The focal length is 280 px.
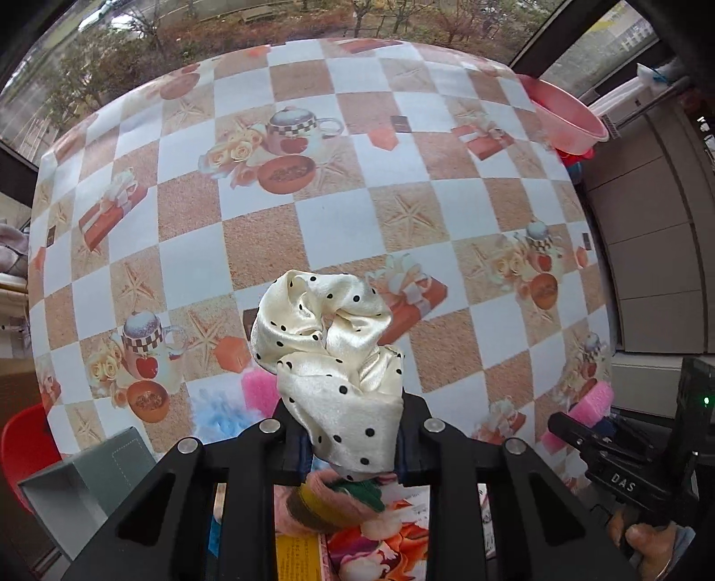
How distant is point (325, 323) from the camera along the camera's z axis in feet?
0.355

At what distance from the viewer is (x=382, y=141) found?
23.8cm

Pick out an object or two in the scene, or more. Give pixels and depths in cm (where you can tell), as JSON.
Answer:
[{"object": "checkered tablecloth", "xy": [339, 223], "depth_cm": 22.7}, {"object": "cream polka-dot satin scrunchie", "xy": [330, 349], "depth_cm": 10.1}, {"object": "grey box", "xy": [67, 496]}]

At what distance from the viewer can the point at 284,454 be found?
0.235 ft

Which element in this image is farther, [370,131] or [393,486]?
[370,131]

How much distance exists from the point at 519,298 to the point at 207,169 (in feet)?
1.111

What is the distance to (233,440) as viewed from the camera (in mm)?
73

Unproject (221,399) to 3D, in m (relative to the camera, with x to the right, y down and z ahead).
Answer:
(-0.109, 0.079, 0.203)

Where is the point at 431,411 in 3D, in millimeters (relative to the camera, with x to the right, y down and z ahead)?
(73, 96, 228)

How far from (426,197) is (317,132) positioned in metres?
0.124

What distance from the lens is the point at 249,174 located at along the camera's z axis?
21.8cm

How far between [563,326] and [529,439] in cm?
14.1

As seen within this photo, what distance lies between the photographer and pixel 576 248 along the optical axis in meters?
0.272

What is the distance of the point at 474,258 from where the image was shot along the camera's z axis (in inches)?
9.63

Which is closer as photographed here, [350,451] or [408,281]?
[350,451]

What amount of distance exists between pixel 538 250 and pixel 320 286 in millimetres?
279

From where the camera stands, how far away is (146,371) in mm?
193

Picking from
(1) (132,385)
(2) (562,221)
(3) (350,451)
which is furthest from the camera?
(2) (562,221)
